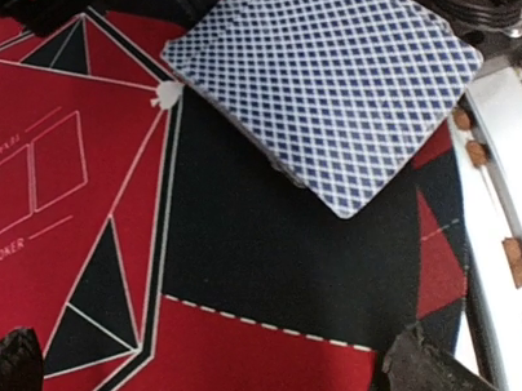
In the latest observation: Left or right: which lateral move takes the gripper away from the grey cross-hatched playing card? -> Left
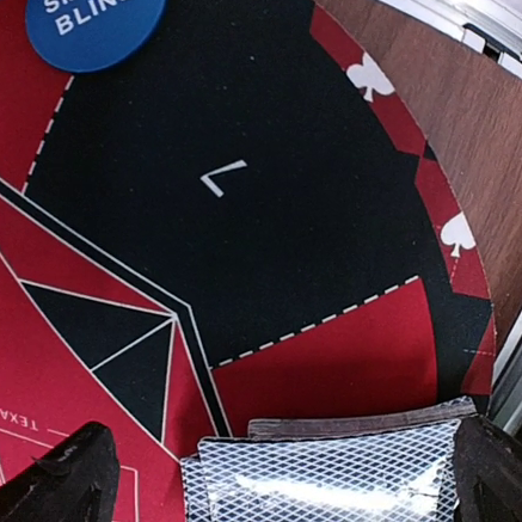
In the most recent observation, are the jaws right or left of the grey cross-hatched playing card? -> Left
